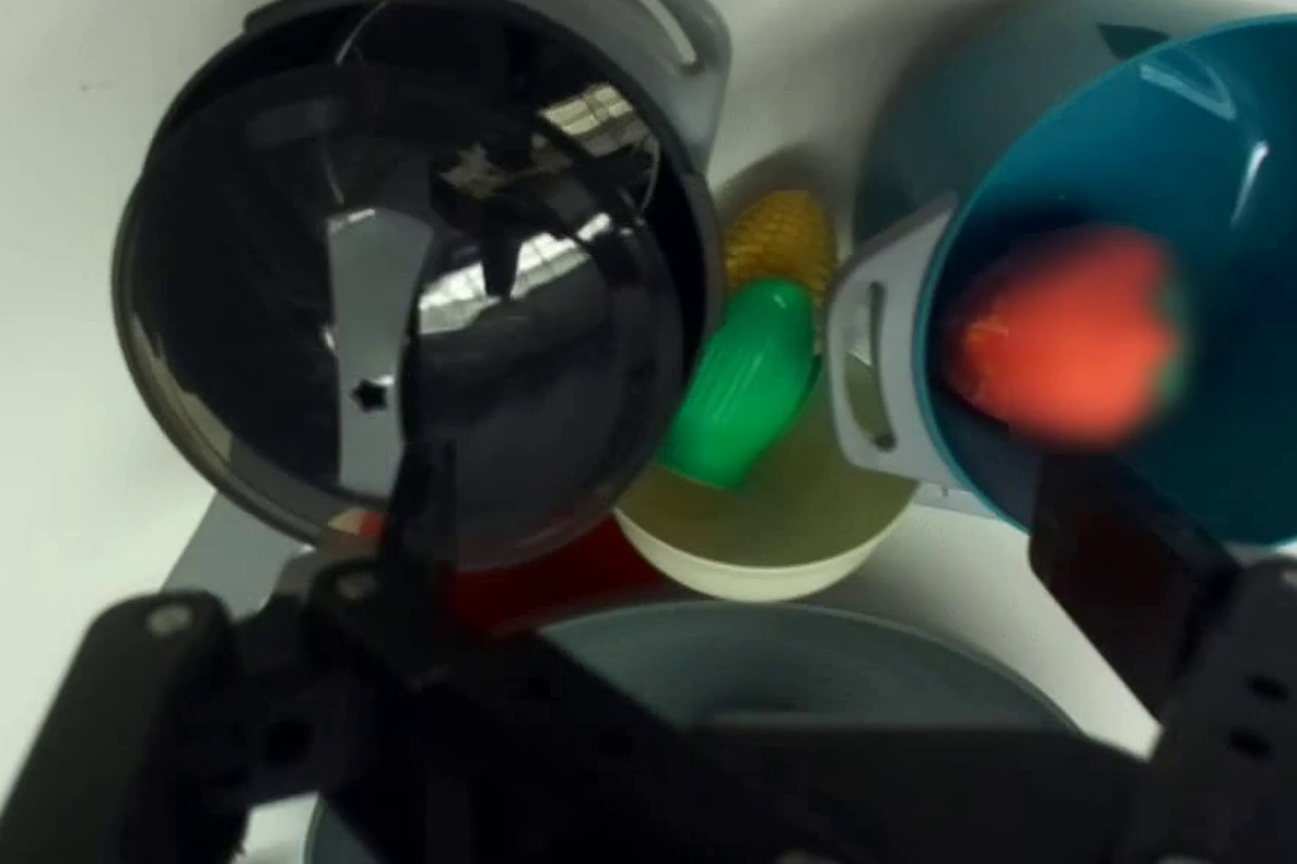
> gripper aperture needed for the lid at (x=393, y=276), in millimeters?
~107 mm.
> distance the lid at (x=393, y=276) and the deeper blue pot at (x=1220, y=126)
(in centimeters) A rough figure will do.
~21 cm.
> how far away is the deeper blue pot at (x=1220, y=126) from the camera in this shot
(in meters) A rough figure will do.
~0.26 m.
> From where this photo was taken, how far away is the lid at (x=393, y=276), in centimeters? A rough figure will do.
~19 cm.
